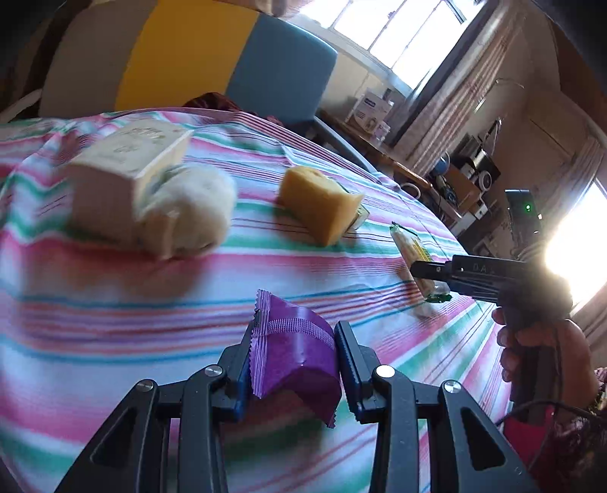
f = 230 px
Input: Out of the yellow sponge block located at (319, 209) and the spot at pixel (161, 180), which is closer in?
[1] the yellow sponge block located at (319, 209)
[2] the spot at pixel (161, 180)
Output: [2]
Input: which one closer to camera, the spot at pixel (411, 220) or the small purple crinkle-edged foil packet located at (294, 357)?
[1] the small purple crinkle-edged foil packet located at (294, 357)
[2] the spot at pixel (411, 220)
Output: [1]
Input: I'm trying to figure out if the cream cardboard box located at (121, 178) or the spot at pixel (476, 218) is closer to the camera. Which?
[1] the cream cardboard box located at (121, 178)
[2] the spot at pixel (476, 218)
Output: [1]
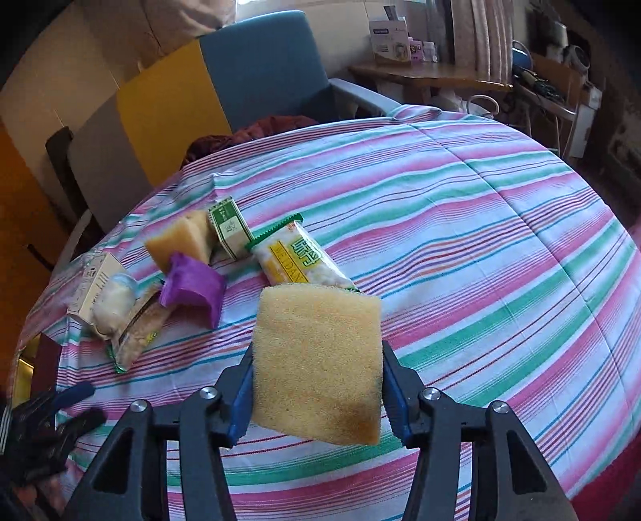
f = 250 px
Input: Out of the yellow sponge located at (319, 361) and the striped cloth located at (481, 241), which is closer in?
[1] the yellow sponge
[2] the striped cloth
Output: [1]
Input: which one closer to camera, the spot at pixel (400, 399) or the snack packet located at (299, 257)?
[1] the spot at pixel (400, 399)
[2] the snack packet located at (299, 257)
Output: [1]
Input: I'm trying to figure out if the spot at pixel (479, 178) or the spot at pixel (388, 134) is closer to the camera. Which?
[1] the spot at pixel (479, 178)
[2] the spot at pixel (388, 134)
Output: [1]
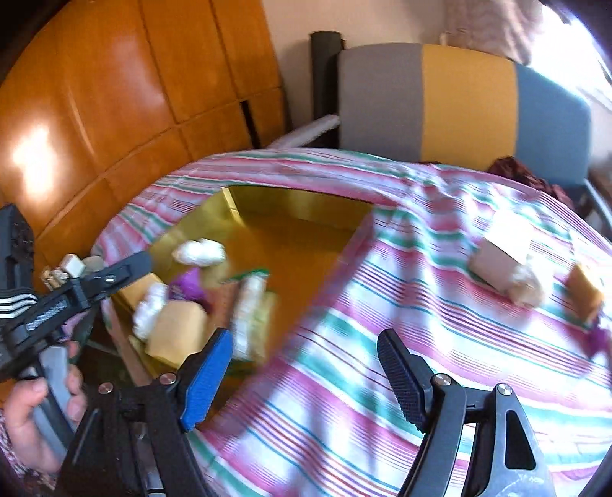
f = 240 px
Input: Out of the spot at pixel (410, 169) and the pale box located at (501, 256), which is closer in?
[1] the pale box located at (501, 256)
[2] the spot at pixel (410, 169)
Output: [1]
Input: which one closer to camera, the spot at pixel (444, 334) or the tray located at (306, 207)?
[1] the tray located at (306, 207)
[2] the spot at pixel (444, 334)
Output: [2]
Input: I'm trying to figure out if the spot at pixel (337, 73) or the bedspread located at (383, 306) is closer to the camera. Which?
[1] the bedspread located at (383, 306)
[2] the spot at pixel (337, 73)
Output: [1]
